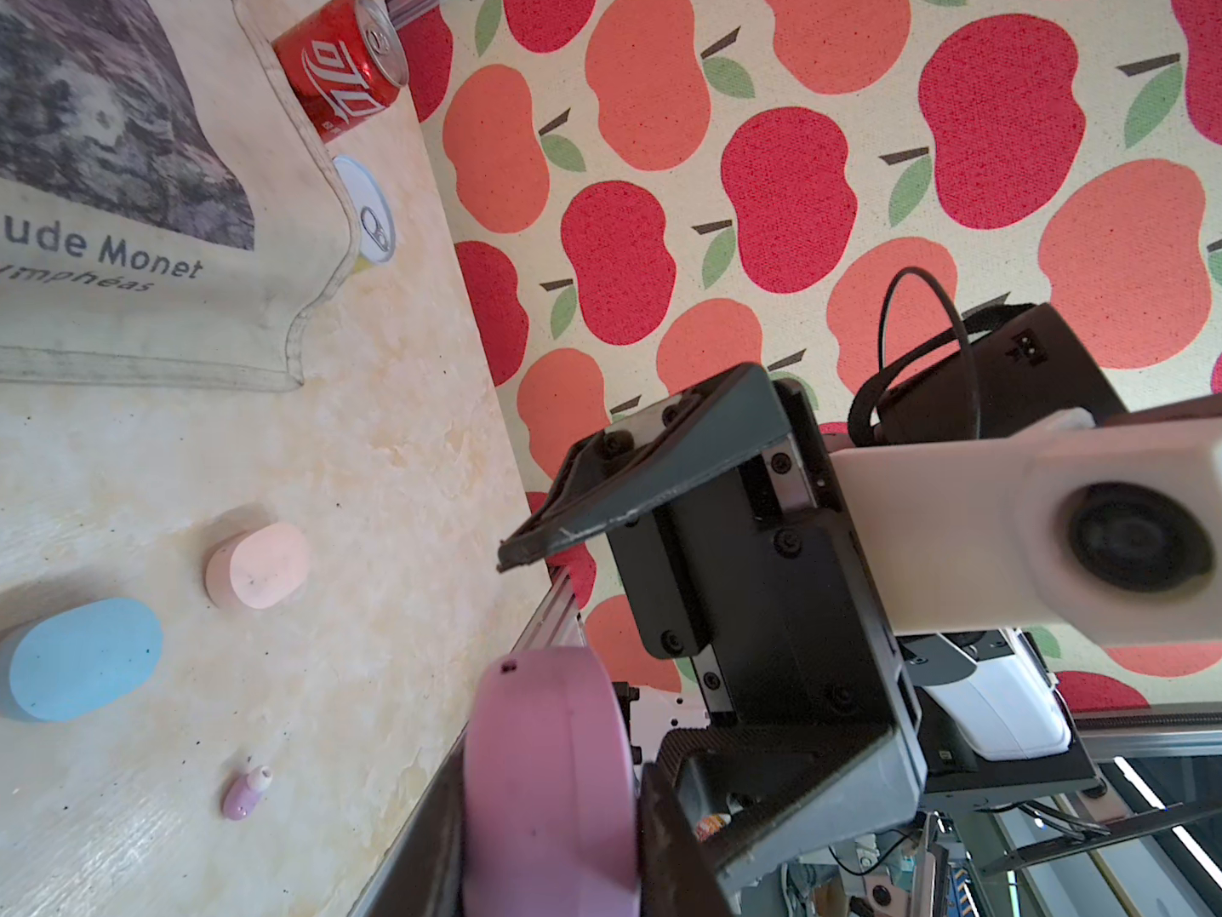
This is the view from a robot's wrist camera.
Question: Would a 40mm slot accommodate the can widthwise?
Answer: no

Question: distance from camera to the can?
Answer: 382mm

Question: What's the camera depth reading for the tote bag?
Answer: 246mm

